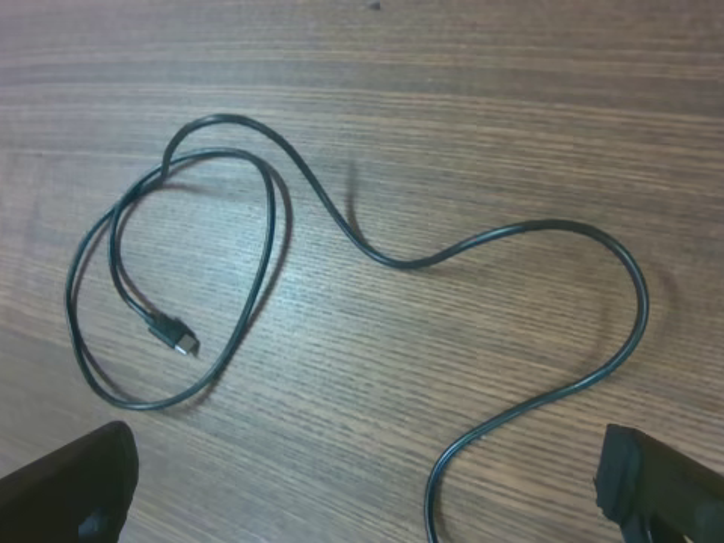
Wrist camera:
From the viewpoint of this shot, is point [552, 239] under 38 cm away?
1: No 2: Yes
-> 2
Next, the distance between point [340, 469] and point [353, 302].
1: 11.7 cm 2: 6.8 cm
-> 2
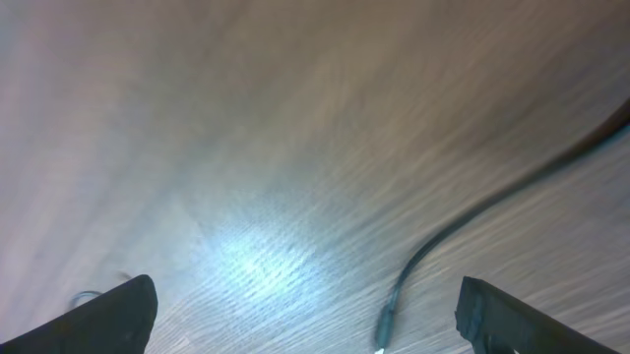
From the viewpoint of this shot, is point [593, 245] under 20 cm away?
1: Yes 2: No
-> 1
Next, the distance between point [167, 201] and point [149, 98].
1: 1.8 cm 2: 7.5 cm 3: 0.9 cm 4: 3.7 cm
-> 2
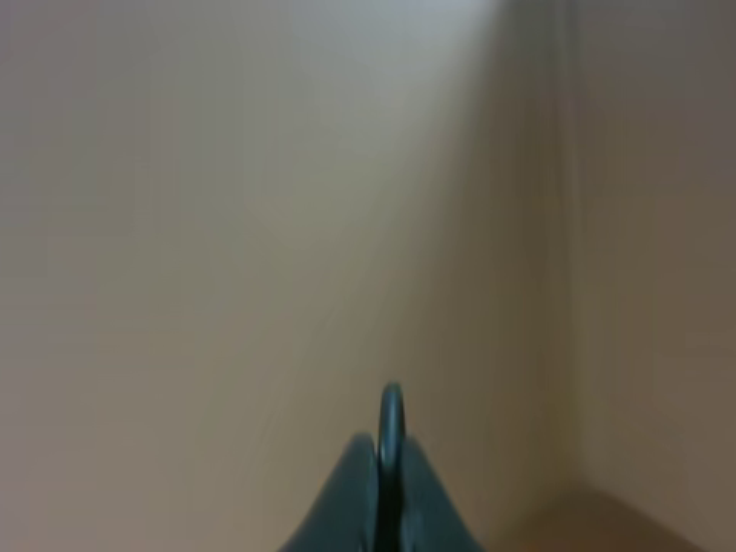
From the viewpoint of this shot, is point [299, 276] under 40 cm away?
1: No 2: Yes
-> 1
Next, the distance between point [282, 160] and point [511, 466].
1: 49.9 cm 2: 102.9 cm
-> 1
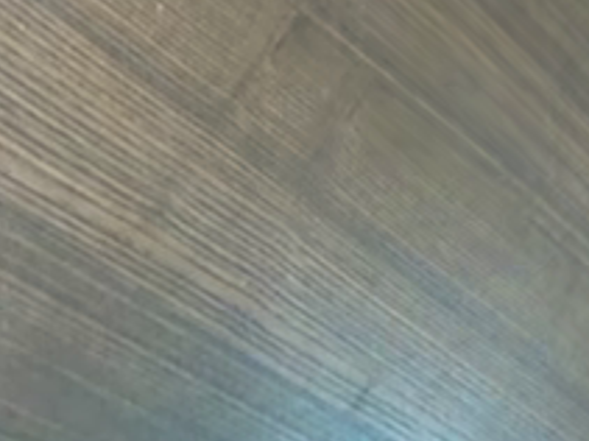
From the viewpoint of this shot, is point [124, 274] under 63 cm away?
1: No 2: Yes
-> 2
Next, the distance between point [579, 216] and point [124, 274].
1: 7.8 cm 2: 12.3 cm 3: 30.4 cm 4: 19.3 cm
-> 4
